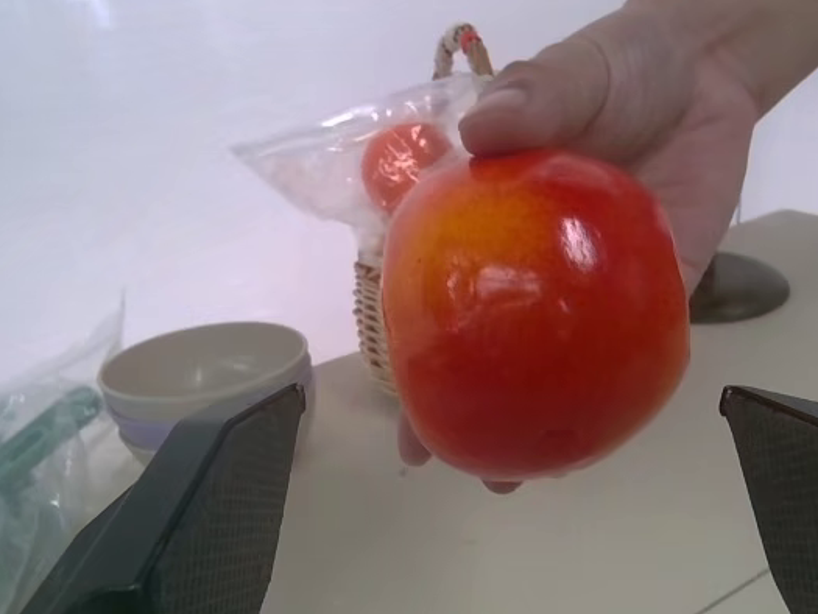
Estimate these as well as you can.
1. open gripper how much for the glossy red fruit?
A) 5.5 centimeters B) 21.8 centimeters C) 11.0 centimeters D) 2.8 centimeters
A) 5.5 centimeters
